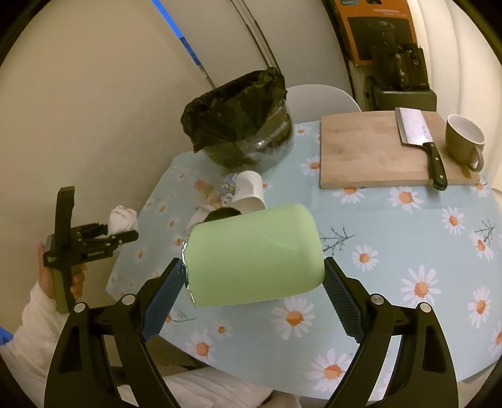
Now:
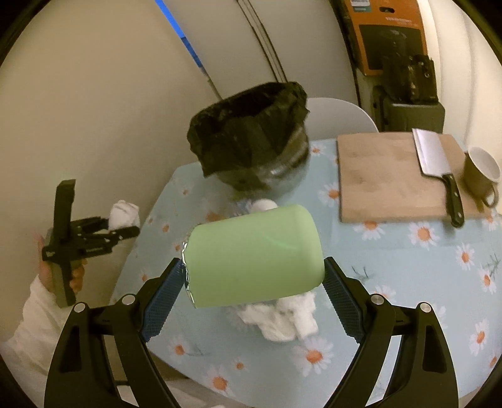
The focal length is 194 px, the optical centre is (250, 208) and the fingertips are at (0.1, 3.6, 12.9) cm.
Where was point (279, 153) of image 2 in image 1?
[259, 128]
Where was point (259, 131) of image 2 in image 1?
[239, 107]
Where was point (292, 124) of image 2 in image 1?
[270, 101]
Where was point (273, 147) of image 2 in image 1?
[253, 122]
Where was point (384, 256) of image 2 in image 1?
[364, 217]
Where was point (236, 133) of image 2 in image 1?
[219, 110]
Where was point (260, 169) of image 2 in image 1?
[243, 143]
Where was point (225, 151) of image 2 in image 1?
[211, 127]
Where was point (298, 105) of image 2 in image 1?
[275, 85]
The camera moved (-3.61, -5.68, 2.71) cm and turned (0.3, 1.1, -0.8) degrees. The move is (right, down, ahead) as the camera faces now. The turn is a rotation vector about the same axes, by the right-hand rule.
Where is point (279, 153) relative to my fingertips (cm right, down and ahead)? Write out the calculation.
Match in image 1: (259, 128)
Lens distortion: too large to triangulate
Depth by eye ≈ 31.4 cm
Right of the camera ≈ 4.8 cm
Down from the camera ≈ -9.3 cm
Offset = (right, down, depth) − fingertips = (4.8, -9.3, 31.4) − (0.1, 3.6, 12.9) = (4.7, -12.9, 18.5) cm
Between the fingers? no
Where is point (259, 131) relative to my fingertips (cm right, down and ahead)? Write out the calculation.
Match in image 1: (239, 107)
Lens distortion: too large to triangulate
Depth by eye ≈ 27.5 cm
Right of the camera ≈ 1.4 cm
Down from the camera ≈ -11.7 cm
Offset = (right, down, depth) − fingertips = (1.4, -11.7, 27.5) − (0.1, 3.6, 12.9) = (1.3, -15.3, 14.6) cm
Between the fingers? no
